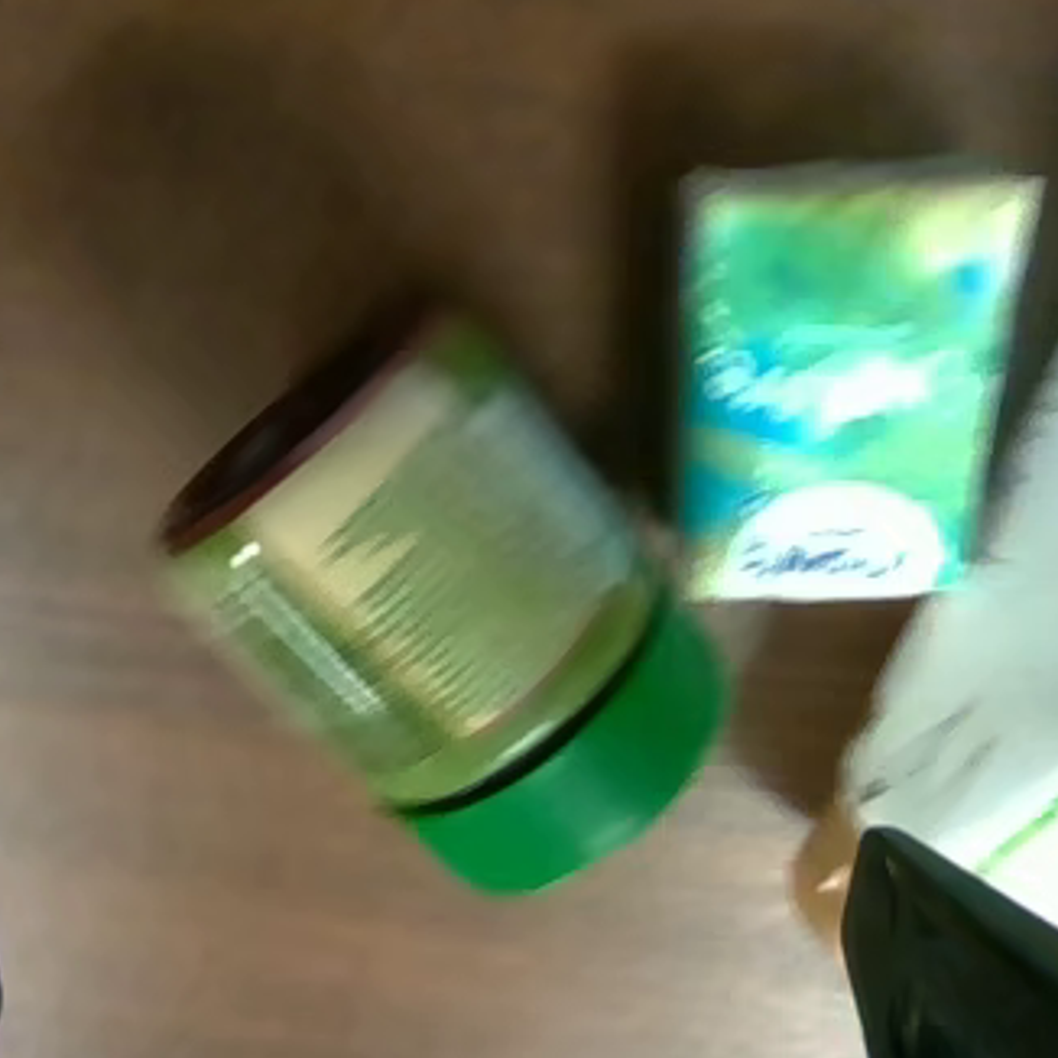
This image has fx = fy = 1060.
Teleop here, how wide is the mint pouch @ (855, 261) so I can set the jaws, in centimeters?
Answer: About 4.9 cm.
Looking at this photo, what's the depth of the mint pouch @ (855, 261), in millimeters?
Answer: 163 mm or so.
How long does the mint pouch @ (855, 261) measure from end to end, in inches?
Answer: It comes to about 2.9 in.
